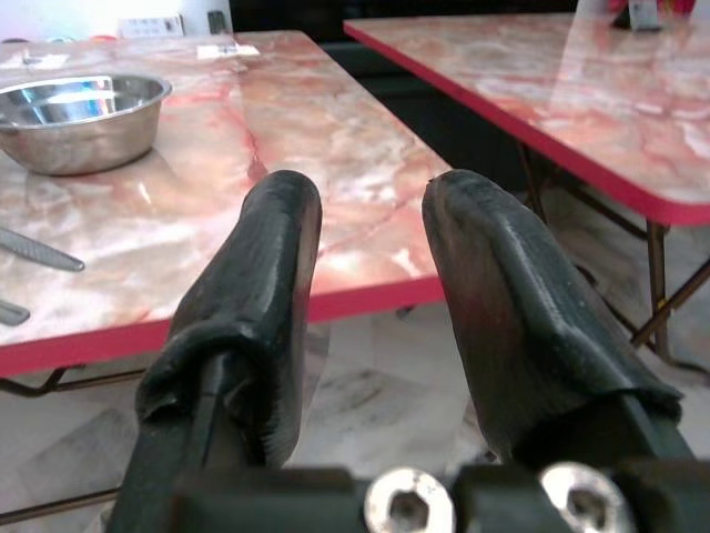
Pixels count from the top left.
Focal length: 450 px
Along the camera's viewing axis, the surface at (578, 132) is 0.414 meters out.
Between the surface at (155, 315) and the surface at (388, 192), the more distant from the lens is the surface at (388, 192).
Weighing the worktop seen at (332, 167) against the surface at (494, 215) for camera distance, the nearer is the surface at (494, 215).
Out of the surface at (351, 274) and the surface at (523, 104), the one further from the camera is the surface at (523, 104).
The estimated depth of the surface at (209, 172) from the camera is 0.347 meters.
The worktop seen at (332, 167) and the surface at (523, 104) are 0.254 meters apart.
